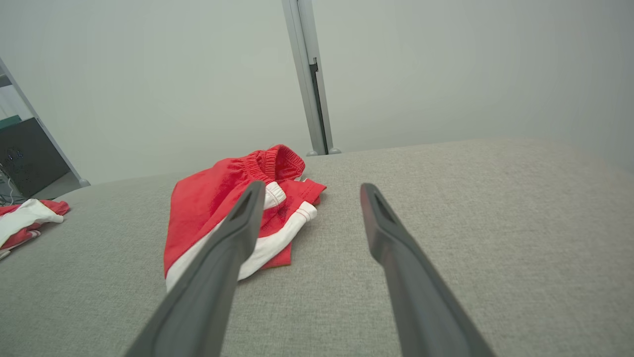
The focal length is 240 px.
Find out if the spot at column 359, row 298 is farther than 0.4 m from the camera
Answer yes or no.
no
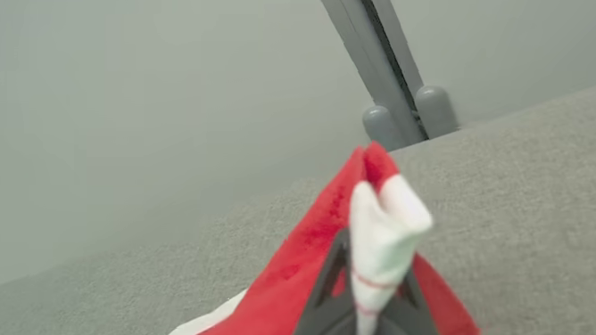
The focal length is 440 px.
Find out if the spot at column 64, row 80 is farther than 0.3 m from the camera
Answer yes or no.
yes
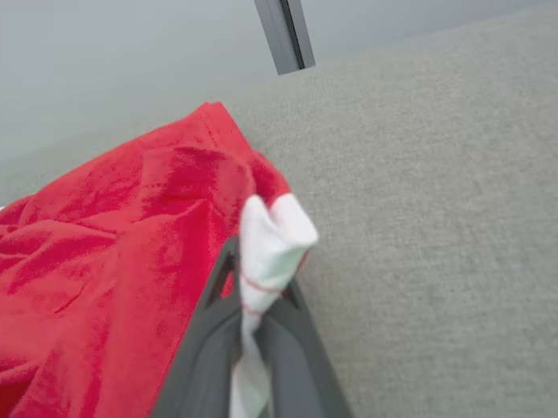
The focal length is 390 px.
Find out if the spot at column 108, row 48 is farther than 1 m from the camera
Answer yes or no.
no
